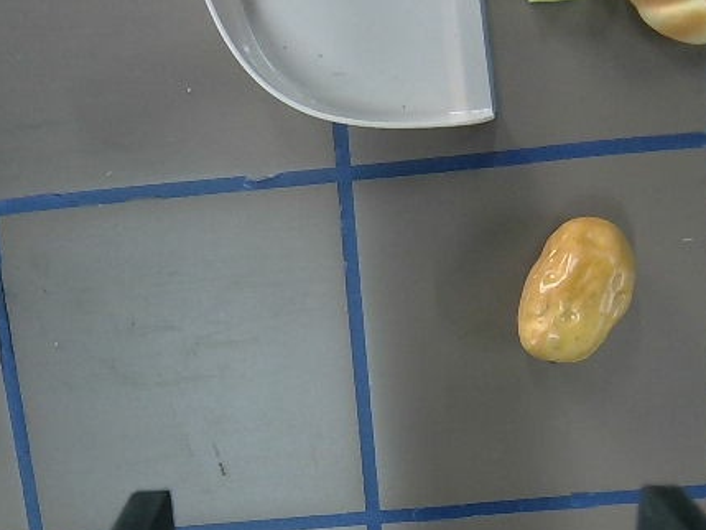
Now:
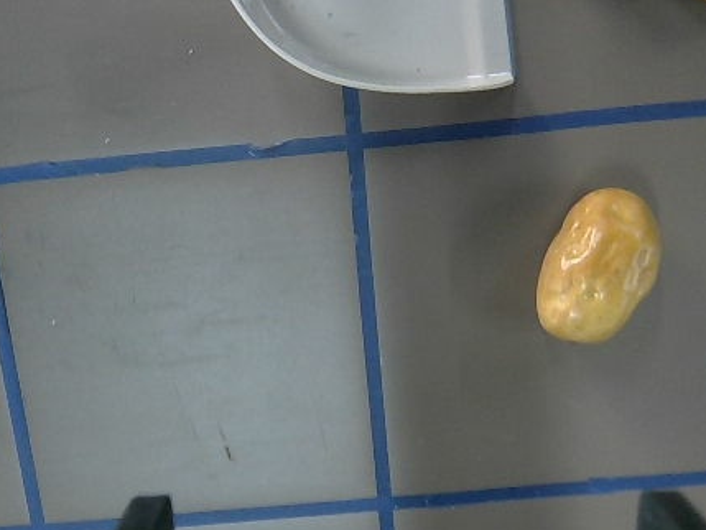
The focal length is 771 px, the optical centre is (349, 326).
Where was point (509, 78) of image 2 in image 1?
[490, 114]
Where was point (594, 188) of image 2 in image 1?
[572, 217]
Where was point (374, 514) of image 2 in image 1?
[362, 527]
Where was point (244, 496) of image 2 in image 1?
[238, 512]
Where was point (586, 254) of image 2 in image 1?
[563, 278]
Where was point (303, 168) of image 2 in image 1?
[295, 198]
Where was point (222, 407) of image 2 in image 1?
[218, 426]
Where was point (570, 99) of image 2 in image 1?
[547, 133]
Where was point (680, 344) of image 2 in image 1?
[656, 365]
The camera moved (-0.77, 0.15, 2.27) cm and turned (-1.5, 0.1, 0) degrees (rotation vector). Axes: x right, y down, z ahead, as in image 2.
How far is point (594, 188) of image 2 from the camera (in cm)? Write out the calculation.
Same point in image 1: (572, 217)
Lens distortion: small
With the camera's turn undone = (572, 217) rotated by (1.5, -0.1, 0) degrees = (571, 196)
Disparity in x = 571 - 594 = -23 px
Pixels from centre = 571 - 349 = 222 px
Depth = (focal length * move right - pixels from centre * move ahead) / disparity = (771 * (-0.77) - 222 * 2.27) / (-23) = (-593.67 - 503.94) / (-23) = -1097.61 / (-23) = 47.7 cm
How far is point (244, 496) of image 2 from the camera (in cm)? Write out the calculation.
Same point in image 1: (238, 512)
Lens distortion: small
With the camera's turn undone = (238, 512) rotated by (1.5, -0.1, 0) degrees = (237, 491)
Disparity in x = 237 - 244 = -7 px, too small to triangulate
Estimated depth ~ 52.2 cm
